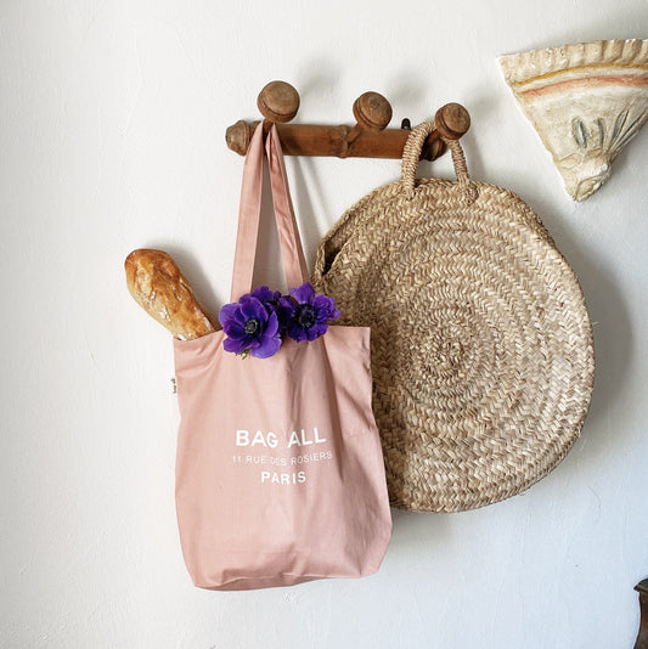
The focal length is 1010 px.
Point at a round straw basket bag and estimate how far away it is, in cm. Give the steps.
Location: (462, 334)
Edge pixels: (411, 134), (506, 495)
Size in pixels = √((506 − 411)² + (495 − 134)²) = 373 px
Physical size ≈ 60.4 cm
Distance = focal length × physical size / size in pixels = 1010 × 60.4 / 373 = 163.5 cm
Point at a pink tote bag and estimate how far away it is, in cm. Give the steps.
Location: (276, 438)
Edge pixels: (258, 128), (283, 583)
Size in pixels = √((283 − 258)² + (583 − 128)²) = 456 px
Physical size ≈ 66.0 cm
Distance = focal length × physical size / size in pixels = 1010 × 66.0 / 456 = 146.2 cm
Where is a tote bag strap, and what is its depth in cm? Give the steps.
Location: (255, 213)
Edge pixels: (251, 289), (260, 124)
Size in pixels = √((260 − 251)² + (289 − 124)²) = 165 px
Physical size ≈ 24.7 cm
Distance = focal length × physical size / size in pixels = 1010 × 24.7 / 165 = 151.2 cm
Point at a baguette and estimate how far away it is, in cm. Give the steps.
Location: (165, 294)
Edge pixels: (130, 253), (201, 336)
Size in pixels = √((201 − 130)² + (336 − 253)²) = 109 px
Physical size ≈ 15.9 cm
Distance = focal length × physical size / size in pixels = 1010 × 15.9 / 109 = 147.3 cm
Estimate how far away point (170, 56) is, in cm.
152.5
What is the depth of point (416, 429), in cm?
159.6
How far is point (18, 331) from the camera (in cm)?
146.8
